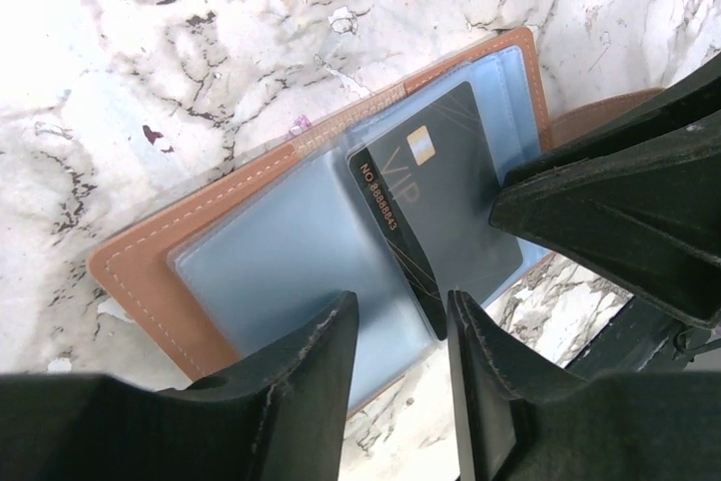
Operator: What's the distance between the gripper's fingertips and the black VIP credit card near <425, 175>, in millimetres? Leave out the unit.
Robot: 45
